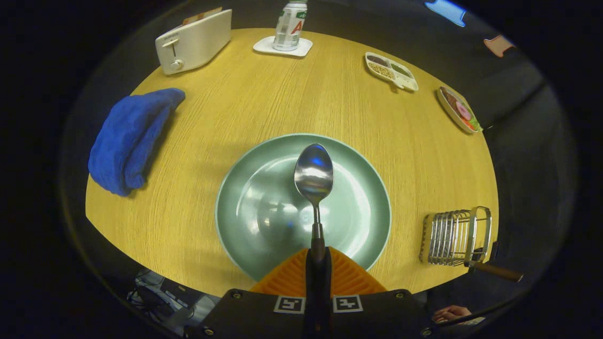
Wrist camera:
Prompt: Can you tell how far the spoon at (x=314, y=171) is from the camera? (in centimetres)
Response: 15 cm.

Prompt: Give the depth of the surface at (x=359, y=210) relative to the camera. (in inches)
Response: 8 in.

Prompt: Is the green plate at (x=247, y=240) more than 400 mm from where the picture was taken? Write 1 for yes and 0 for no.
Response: 0

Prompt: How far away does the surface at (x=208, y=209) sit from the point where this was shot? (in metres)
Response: 0.18 m.

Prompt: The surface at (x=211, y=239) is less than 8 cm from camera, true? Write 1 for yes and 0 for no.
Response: 0

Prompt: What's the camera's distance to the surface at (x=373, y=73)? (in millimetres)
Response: 340 mm.

